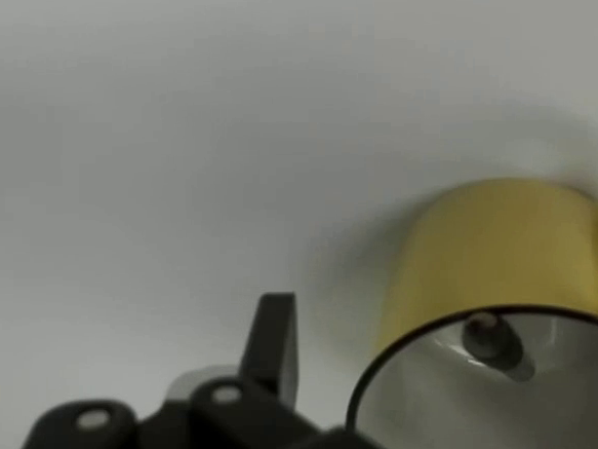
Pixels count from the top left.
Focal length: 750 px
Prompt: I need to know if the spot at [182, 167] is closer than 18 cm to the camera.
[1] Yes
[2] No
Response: 2

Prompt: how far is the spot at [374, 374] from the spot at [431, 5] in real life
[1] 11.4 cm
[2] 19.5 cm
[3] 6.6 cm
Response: 1

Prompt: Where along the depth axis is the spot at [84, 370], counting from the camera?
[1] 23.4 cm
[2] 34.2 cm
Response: 2

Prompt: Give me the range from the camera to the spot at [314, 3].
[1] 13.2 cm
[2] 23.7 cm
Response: 2

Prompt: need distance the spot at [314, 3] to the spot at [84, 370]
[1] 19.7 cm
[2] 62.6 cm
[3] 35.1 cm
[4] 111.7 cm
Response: 1

